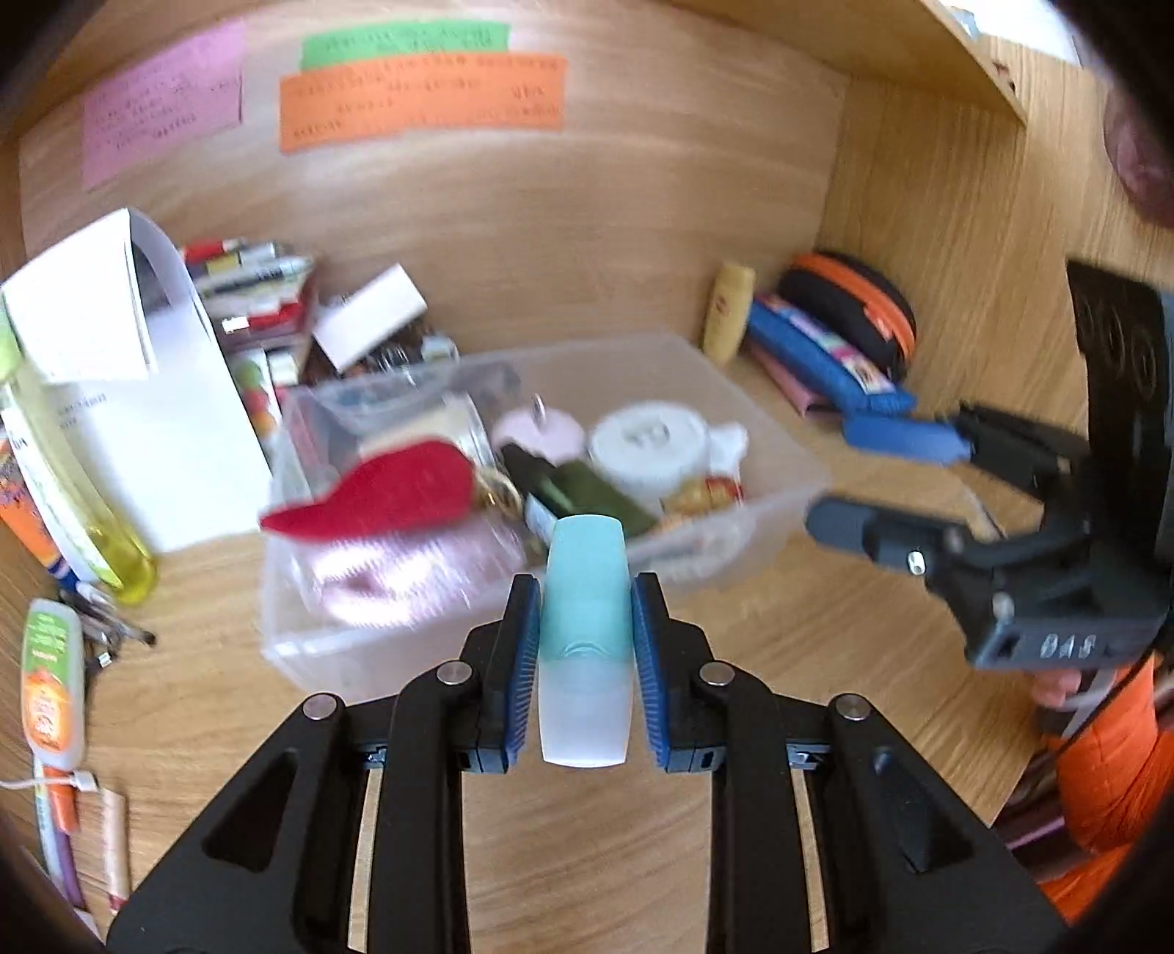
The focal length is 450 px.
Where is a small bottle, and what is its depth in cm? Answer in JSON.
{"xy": [560, 492], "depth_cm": 19.2}
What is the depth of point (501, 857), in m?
0.132
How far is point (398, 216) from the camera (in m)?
0.267
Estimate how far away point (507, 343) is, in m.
0.376
